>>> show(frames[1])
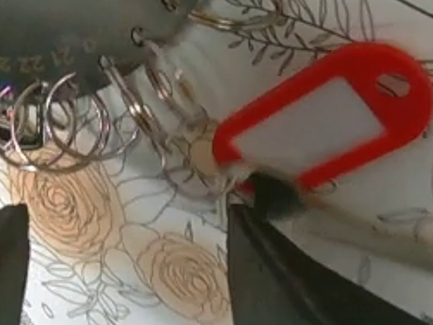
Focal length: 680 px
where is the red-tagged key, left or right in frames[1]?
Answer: right
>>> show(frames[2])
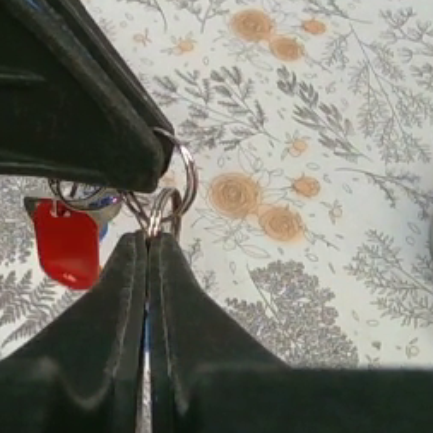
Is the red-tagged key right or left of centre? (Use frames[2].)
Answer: left
